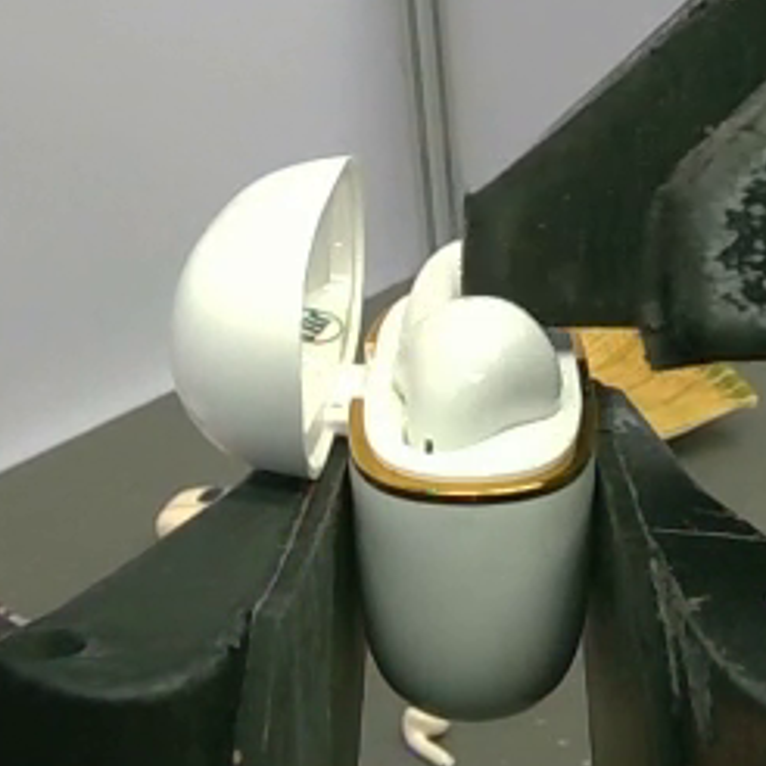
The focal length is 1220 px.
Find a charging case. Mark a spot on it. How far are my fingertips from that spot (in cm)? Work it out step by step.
Where the fingertips would meet: pixel (475, 417), depth ≈ 14.9 cm
Charging case: pixel (462, 406), depth ≈ 10.6 cm
Ahead = object depth − fingertip depth = 10.6 − 14.9 = -4.3 cm
Right of the fingertips ≈ -0.1 cm
Down from the fingertips ≈ -0.6 cm
Distance = √(ahead² + right² + down²) = √((-4.3)² + (-0.1)² + (-0.6)²) = 4.3 cm
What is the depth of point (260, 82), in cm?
93.3
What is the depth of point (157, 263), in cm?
87.7
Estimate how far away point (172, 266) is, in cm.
88.8
